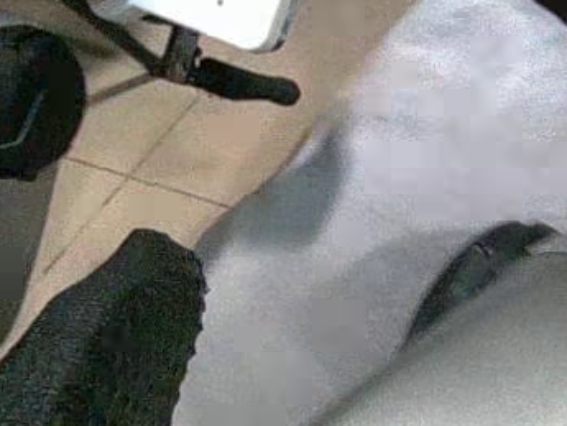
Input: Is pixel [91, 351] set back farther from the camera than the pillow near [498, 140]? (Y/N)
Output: N
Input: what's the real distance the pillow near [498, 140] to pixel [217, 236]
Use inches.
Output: about 7.5 in
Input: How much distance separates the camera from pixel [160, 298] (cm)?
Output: about 9.0 cm
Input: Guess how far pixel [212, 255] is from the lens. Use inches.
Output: about 16.0 in
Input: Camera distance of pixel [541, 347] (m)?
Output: about 0.147 m
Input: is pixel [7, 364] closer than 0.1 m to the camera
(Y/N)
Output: Y
